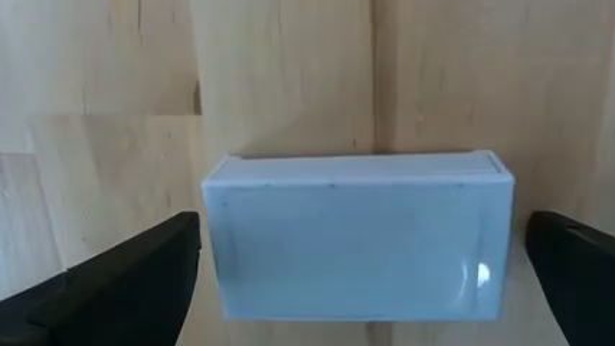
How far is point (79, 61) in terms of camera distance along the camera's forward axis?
0.10m

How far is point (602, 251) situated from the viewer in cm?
8.2

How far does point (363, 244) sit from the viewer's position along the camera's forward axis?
0.09 metres

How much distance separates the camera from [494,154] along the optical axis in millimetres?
95

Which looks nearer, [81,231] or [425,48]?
[425,48]

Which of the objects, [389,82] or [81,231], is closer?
[389,82]

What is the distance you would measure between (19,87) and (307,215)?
0.230 ft

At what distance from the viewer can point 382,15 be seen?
8.8 cm

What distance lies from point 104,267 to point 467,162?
0.223 ft

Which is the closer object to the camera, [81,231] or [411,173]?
[411,173]

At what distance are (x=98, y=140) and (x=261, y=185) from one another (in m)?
0.04

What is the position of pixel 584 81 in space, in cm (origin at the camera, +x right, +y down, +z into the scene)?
(5.4, -1.8, 8.8)

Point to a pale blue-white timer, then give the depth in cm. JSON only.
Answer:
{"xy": [359, 235], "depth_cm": 9.1}

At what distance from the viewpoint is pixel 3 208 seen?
117 millimetres

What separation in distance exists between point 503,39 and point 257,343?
0.308ft

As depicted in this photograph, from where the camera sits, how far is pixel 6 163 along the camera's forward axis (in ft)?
0.37

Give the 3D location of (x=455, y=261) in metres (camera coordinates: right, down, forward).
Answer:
(0.029, 0.017, 0.091)

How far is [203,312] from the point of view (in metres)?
0.12
